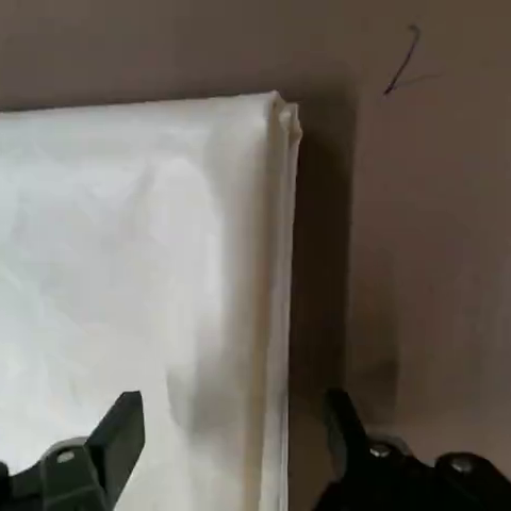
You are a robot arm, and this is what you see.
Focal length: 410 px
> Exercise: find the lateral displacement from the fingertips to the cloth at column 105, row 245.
left: 0.048 metres
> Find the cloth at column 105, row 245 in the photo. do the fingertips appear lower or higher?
lower
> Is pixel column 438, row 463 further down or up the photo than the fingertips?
down
